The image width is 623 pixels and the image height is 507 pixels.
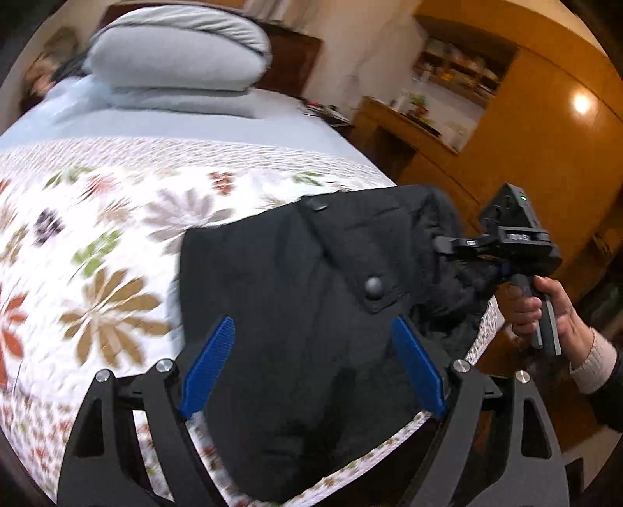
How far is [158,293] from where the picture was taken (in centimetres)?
25.0

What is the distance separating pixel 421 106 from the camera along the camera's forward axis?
2.030 meters

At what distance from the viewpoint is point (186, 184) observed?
43.3 centimetres

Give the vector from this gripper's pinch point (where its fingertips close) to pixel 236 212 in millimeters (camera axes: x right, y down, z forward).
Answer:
(-143, -118, 297)

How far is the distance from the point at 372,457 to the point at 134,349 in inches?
11.73

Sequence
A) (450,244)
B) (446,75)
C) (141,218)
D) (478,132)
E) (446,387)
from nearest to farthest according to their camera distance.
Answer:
(446,387) < (450,244) < (141,218) < (478,132) < (446,75)

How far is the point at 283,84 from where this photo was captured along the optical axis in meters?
1.485

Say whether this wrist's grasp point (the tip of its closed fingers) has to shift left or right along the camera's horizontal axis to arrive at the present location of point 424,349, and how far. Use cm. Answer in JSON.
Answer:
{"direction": "right", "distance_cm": 4.5}

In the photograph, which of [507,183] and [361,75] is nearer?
[507,183]

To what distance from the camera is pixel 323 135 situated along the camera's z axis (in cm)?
108.9

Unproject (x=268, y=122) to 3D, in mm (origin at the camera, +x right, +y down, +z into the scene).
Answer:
(-197, -589, 920)

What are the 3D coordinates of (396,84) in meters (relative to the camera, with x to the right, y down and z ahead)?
(0.896, -1.844, 1.970)

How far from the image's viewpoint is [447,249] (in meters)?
0.198

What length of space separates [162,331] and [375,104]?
2.403 metres

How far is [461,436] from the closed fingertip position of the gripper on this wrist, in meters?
0.099

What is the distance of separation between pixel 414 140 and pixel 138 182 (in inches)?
76.02

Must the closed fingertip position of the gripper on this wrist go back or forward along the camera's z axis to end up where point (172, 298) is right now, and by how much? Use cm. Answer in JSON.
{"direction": "forward", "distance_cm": 12.5}

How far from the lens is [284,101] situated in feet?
4.651

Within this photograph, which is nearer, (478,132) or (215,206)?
(215,206)

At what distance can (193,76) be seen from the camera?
564 millimetres

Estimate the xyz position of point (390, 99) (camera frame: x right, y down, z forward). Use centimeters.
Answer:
(82.9, -168.3, 207.1)

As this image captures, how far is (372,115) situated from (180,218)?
218.9 cm

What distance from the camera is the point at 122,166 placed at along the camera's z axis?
15.07 inches

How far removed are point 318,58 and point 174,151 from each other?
1.775 m

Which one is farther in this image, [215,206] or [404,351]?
[215,206]

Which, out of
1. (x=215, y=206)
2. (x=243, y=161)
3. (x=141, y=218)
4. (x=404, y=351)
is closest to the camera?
(x=404, y=351)

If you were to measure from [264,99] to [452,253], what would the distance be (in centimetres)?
152.6
